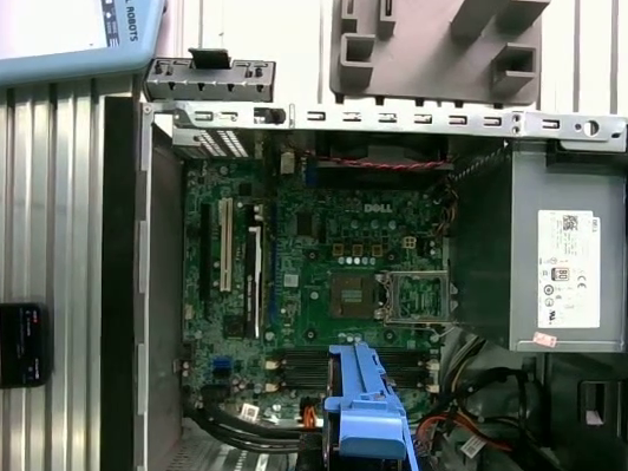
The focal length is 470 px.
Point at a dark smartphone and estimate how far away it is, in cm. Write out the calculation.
Location: (2, 337)
Endpoints: (5, 303), (5, 387)
Apparent span = 387 - 303 = 84 px
True span ≈ 7.9 cm
Depth = focal length * true span / apparent span = 470 * 7.9 / 84 = 44.2 cm
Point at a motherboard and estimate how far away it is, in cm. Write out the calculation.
Location: (302, 266)
Endpoints: (184, 285), (450, 289)
Apparent span = sqrt((450 - 184)^2 + (289 - 285)^2) = 266 px
True span ≈ 24.7 cm
Depth = focal length * true span / apparent span = 470 * 24.7 / 266 = 43.6 cm
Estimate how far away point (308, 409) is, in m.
0.419
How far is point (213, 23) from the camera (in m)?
0.452
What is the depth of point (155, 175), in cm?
35.8
